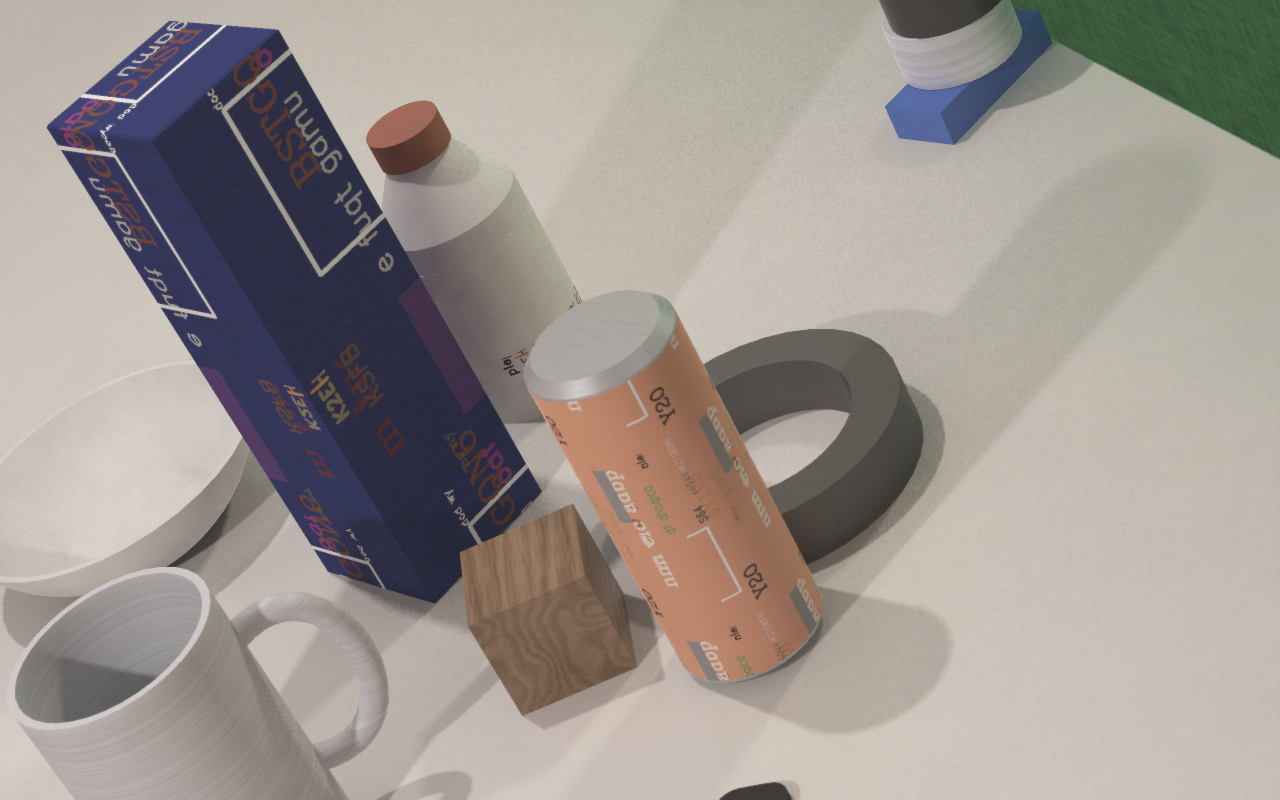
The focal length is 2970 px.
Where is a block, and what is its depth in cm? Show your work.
Position in the image: (547, 610)
Endpoints: (511, 530), (580, 690)
Size in pixels = √((580 − 511)² + (690 − 530)²) = 174 px
Real size ≈ 6.1 cm
Depth = focal length × real size ÷ size in pixels = 2970 × 6.1 ÷ 174 = 104.1 cm
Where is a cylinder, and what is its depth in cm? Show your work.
Position in the image: (957, 50)
Endpoints: (893, 54), (1020, 39)
Size in pixels = √((1020 − 893)² + (54 − 39)²) = 128 px
Real size ≈ 5.2 cm
Depth = focal length × real size ÷ size in pixels = 2970 × 5.2 ÷ 128 = 120.7 cm
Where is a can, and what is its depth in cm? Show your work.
Position in the image: (674, 485)
Endpoints: (578, 304), (768, 673)
Size in pixels = √((768 − 578)² + (673 − 304)²) = 415 px
Real size ≈ 14.0 cm
Depth = focal length × real size ÷ size in pixels = 2970 × 14.0 ÷ 415 = 100.2 cm
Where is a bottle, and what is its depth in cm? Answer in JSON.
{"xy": [472, 248], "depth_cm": 113.5}
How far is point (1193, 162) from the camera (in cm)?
112.6
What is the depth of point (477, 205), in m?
1.133
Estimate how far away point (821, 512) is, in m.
1.022
